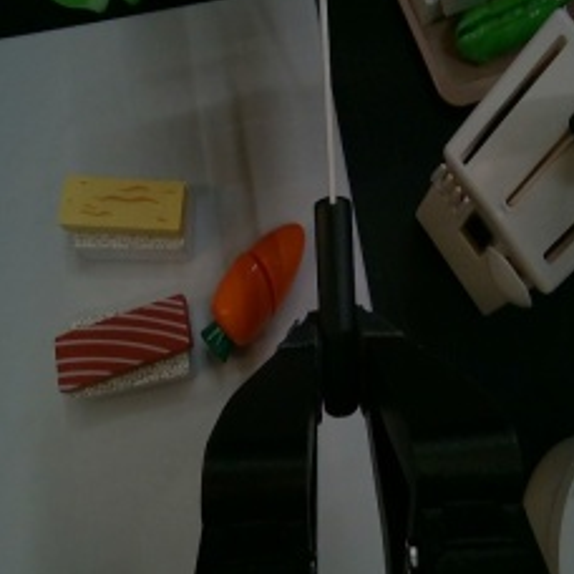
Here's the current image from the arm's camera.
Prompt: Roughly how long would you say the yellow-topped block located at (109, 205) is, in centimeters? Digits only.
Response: 8.1

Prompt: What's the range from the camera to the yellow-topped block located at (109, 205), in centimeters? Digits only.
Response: 26.2

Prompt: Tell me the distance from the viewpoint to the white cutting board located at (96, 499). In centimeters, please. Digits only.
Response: 24.8

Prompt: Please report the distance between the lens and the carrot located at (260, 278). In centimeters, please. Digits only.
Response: 25.3

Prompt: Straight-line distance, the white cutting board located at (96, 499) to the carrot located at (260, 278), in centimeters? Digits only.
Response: 14.8

